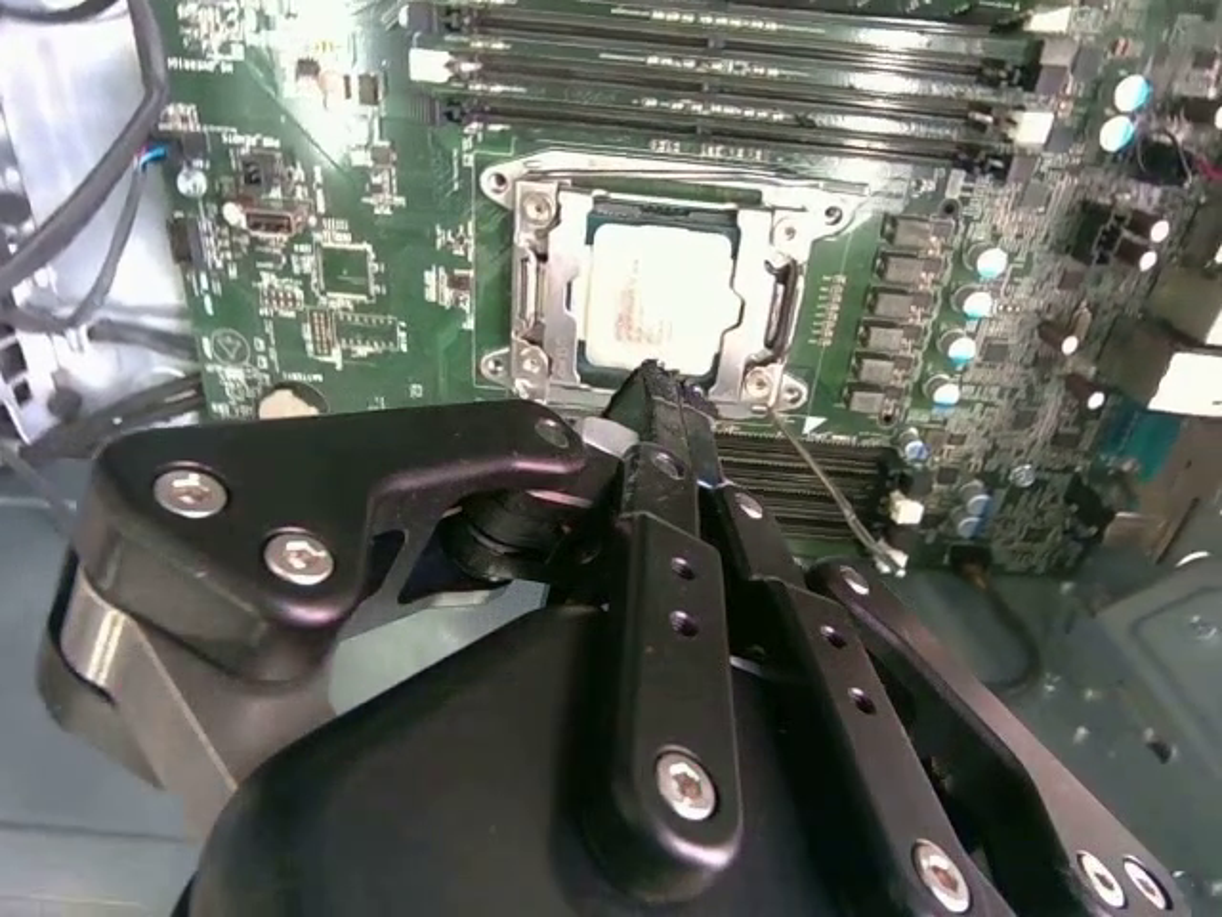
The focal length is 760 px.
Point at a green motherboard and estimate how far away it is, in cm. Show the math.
Position in the image: (884, 218)
Edges: (188, 285), (1150, 285)
Size in pixels = 1150 - 188 = 962 px
Actual size ~ 28.5 cm
Depth = focal length * actual size / size in pixels = 760 * 28.5 / 962 = 22.5 cm
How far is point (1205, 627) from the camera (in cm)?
19.3
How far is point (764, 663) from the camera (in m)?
0.094
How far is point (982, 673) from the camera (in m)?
0.230
